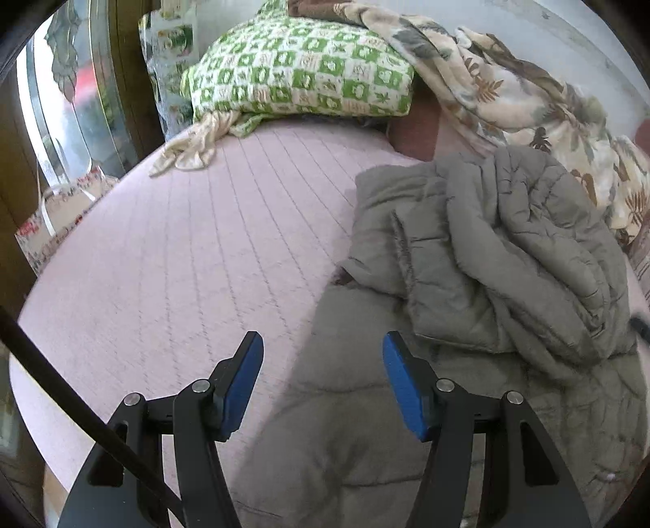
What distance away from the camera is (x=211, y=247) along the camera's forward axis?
0.258m

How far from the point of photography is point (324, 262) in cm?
25.0

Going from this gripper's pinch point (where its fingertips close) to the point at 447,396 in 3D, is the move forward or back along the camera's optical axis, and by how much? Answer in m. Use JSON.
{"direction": "back", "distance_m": 0.064}

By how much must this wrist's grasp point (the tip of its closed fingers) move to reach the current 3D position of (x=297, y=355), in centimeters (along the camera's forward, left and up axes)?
(5.9, 2.0, -3.1)

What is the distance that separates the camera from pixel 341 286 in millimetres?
205

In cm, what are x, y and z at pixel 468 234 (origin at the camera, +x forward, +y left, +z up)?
(14.9, -9.8, 2.5)

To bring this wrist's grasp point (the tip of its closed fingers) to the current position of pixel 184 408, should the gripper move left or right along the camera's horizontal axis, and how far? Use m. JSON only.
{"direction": "left", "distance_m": 0.042}

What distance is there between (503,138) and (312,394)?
1.702 feet

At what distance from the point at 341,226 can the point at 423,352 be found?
0.567ft

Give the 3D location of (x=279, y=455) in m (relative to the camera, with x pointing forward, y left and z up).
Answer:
(0.120, 0.027, -0.111)

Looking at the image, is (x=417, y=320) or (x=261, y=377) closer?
(x=417, y=320)

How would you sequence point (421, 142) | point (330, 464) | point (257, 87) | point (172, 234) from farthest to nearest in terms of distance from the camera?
1. point (421, 142)
2. point (257, 87)
3. point (172, 234)
4. point (330, 464)

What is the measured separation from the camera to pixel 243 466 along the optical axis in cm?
12.8

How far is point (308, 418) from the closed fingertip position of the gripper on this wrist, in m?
0.057

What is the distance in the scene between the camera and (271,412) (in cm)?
15.8

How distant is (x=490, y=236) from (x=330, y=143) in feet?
1.182

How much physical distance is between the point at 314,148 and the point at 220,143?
19.5 cm

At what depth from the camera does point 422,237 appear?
0.172 metres

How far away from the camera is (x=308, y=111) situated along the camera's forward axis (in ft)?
1.359

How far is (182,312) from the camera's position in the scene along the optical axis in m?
0.205

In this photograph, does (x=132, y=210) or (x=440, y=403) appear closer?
(x=440, y=403)

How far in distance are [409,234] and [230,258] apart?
0.581 feet

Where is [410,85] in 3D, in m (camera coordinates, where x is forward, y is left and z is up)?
(0.307, -0.142, 0.305)

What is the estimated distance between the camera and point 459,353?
16.2 centimetres

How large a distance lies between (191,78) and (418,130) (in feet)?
1.796

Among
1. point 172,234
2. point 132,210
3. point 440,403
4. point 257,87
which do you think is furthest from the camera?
point 257,87

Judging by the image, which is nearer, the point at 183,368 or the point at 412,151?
the point at 183,368
